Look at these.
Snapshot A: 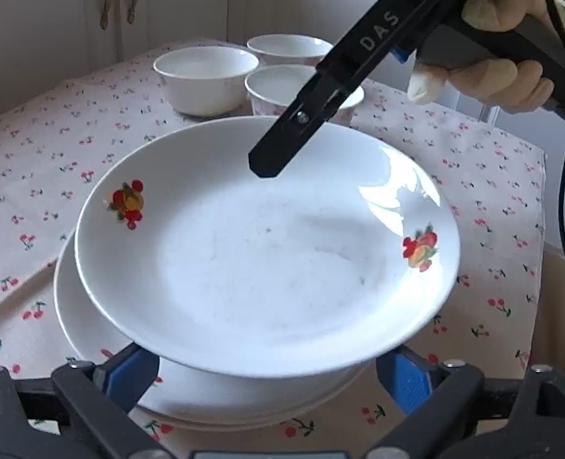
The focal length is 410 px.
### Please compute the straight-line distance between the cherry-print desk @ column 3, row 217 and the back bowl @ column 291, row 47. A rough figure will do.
42 centimeters

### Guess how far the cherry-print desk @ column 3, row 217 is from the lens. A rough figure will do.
27 centimeters

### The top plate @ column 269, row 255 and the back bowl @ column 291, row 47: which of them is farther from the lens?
The back bowl

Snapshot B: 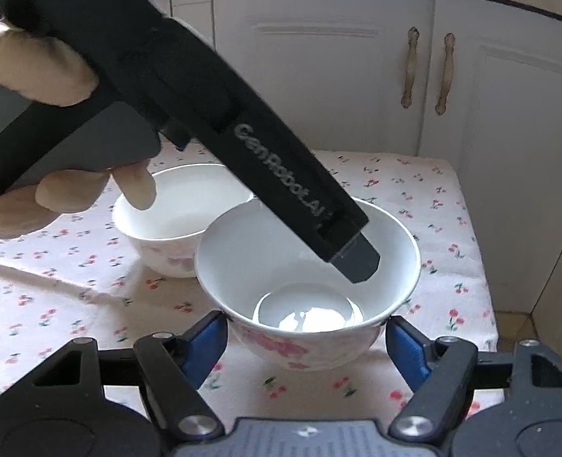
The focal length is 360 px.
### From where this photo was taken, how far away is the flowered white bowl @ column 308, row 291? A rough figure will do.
18 centimeters

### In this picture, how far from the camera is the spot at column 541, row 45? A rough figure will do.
45 centimeters

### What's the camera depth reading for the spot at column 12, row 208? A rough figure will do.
11 centimeters

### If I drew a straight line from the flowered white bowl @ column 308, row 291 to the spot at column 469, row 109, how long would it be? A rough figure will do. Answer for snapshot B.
54 centimeters

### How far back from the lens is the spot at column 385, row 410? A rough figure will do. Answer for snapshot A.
19 centimeters

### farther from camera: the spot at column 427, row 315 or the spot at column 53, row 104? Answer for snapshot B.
The spot at column 427, row 315

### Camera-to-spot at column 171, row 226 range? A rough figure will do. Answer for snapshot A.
20 centimeters

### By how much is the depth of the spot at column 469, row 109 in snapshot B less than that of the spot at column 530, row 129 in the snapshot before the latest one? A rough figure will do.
21 centimeters

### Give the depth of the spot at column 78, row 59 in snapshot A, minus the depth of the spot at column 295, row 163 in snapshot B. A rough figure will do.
59 centimeters

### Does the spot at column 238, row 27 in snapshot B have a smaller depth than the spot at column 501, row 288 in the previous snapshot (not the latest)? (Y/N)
N

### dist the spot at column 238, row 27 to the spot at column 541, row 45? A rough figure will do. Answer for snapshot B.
53 centimeters

